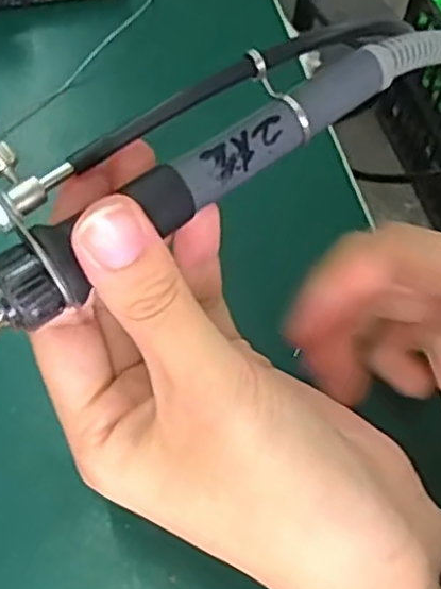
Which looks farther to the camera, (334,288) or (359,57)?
(334,288)

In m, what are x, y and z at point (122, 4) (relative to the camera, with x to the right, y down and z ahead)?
(-0.051, -0.148, 0.369)

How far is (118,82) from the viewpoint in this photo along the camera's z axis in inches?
14.20

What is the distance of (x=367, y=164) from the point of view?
50.52 inches

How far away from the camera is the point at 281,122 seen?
0.185 m

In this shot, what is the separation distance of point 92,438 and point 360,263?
9.6 cm

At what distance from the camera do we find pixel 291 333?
0.731ft

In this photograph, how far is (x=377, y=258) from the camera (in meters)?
0.219

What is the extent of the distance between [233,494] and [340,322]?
76 millimetres

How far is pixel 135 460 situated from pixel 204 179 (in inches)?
2.85

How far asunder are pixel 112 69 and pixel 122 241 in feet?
0.754

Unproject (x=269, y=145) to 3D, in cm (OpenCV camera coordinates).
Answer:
(1.2, -3.8, 18.5)

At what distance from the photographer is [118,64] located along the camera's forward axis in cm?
36.4

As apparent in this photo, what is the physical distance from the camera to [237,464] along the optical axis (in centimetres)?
16.4

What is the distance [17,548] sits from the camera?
23.9 cm

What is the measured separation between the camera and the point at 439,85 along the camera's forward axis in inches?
43.16

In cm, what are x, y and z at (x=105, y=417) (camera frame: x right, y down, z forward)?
(-3.0, 3.2, 18.1)

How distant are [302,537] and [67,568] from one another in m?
0.110
